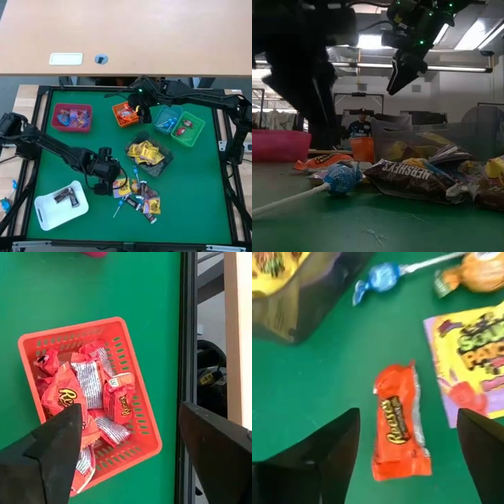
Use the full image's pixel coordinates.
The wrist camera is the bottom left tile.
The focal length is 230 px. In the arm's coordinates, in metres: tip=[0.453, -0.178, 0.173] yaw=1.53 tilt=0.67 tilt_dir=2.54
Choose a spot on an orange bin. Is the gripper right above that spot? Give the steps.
Orange bin: at (139, 409)
Going straight down, the gripper lands at: (58, 418)
Error right in the picture ≈ 0.081 m
Error up in the picture ≈ 0.010 m
Picture right, in the arm's axes = (cos(yaw), sin(yaw)) = (cos(1.53), sin(1.53)) = (0.041, 0.999)
Picture up, in the arm's axes = (-sin(yaw), cos(yaw)) = (-0.999, 0.041)
Move = error right × picture right + error up × picture up = 0.081 × (0.041, 0.999) + 0.010 × (-0.999, 0.041) = (-0.007, 0.081) m
Target = tip + move = (0.453, -0.178) + (-0.007, 0.081) = (0.446, -0.097) m
Distance to move = √((-0.007)² + 0.081²) = 0.081 m
Lined up (within 0.02 m)? 0.081 ≥ 0.02, so no
